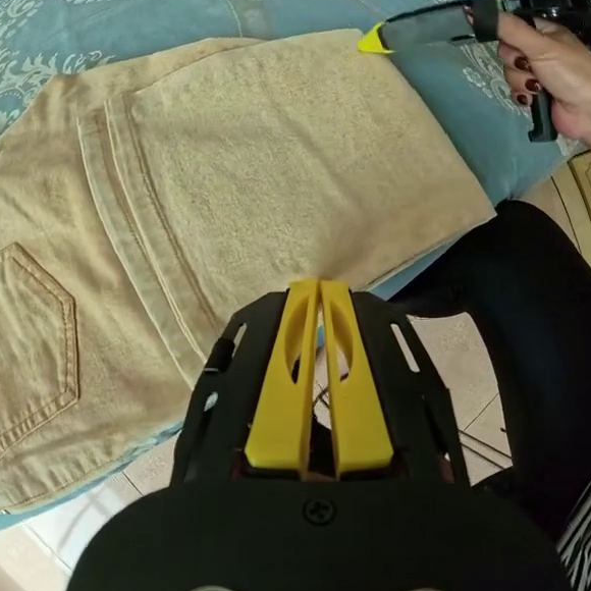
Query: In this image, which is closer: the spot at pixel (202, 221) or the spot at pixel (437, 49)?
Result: the spot at pixel (202, 221)
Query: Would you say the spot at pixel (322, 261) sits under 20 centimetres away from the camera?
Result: no
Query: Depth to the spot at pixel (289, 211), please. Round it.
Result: about 35 centimetres
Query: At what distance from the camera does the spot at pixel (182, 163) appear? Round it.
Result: about 33 centimetres
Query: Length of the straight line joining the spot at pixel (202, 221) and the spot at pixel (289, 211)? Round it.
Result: about 11 centimetres
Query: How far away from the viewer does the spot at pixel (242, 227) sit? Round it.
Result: about 34 centimetres
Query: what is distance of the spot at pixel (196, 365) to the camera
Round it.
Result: about 31 centimetres
